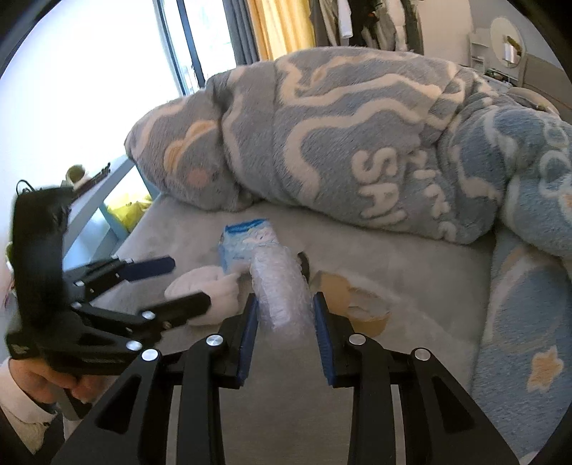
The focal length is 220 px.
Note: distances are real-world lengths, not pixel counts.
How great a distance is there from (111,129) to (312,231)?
1.526 meters

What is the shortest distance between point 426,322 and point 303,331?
120 mm

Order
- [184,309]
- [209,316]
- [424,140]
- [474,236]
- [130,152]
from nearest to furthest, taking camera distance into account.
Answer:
[184,309], [209,316], [474,236], [424,140], [130,152]

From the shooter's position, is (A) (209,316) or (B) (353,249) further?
(B) (353,249)

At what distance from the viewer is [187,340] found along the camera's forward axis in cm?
15.6

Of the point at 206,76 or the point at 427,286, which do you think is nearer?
the point at 427,286

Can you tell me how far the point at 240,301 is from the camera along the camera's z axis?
0.610 ft

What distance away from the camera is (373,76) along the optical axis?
0.194 metres

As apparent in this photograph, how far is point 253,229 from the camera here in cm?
23.5

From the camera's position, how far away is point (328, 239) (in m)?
0.228

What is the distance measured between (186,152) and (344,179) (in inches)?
6.79

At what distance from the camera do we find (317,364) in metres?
0.137

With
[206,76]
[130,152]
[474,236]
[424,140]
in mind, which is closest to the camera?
[474,236]

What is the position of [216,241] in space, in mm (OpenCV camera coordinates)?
(-82, 10, 249)

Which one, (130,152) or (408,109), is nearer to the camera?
(408,109)

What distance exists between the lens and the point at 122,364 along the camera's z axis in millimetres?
70

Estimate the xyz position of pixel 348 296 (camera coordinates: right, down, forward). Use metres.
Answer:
(0.042, 0.042, 0.139)

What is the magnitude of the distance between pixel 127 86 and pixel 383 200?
1.822 meters

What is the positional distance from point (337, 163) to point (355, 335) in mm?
160

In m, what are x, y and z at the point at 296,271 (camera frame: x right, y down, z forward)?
(0.006, 0.024, 0.131)

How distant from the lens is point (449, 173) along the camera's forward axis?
0.192 m

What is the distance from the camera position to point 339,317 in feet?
0.306

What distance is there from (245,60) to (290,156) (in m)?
1.744
